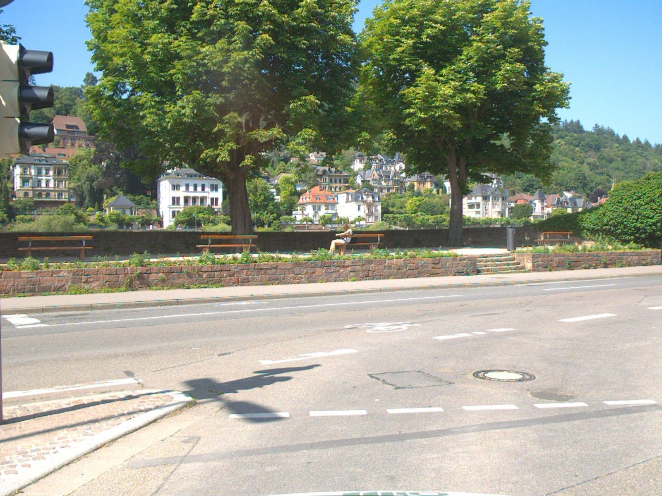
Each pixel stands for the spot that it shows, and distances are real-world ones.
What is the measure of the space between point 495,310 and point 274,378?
703 centimetres

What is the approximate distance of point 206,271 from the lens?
65.8ft

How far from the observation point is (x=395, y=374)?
296 inches

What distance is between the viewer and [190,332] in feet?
35.2

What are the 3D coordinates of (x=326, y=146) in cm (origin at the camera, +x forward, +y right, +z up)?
(2774, -19, 404)

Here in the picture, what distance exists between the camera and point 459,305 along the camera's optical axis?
1416 centimetres

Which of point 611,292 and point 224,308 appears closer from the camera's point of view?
point 224,308

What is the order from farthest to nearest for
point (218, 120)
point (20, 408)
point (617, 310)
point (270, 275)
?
point (218, 120), point (270, 275), point (617, 310), point (20, 408)

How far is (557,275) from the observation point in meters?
24.5

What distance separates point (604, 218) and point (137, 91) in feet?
74.6

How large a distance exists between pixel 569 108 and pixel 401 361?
26.1 meters

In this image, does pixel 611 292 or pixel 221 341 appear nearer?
pixel 221 341

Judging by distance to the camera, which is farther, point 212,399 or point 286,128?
point 286,128

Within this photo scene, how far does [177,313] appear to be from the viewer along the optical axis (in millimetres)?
13921

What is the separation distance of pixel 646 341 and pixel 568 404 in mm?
4050

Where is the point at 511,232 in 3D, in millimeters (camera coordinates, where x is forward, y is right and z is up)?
(29123, 7962, 663)

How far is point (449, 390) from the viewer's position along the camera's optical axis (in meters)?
6.67

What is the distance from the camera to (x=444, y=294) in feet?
55.5

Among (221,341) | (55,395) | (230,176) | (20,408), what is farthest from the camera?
(230,176)

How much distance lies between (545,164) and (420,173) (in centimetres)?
854

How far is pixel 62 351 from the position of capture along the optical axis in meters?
9.42

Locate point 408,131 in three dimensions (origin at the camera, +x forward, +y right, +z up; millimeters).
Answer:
(34911, 4051, 5837)

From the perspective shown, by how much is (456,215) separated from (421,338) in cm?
2482
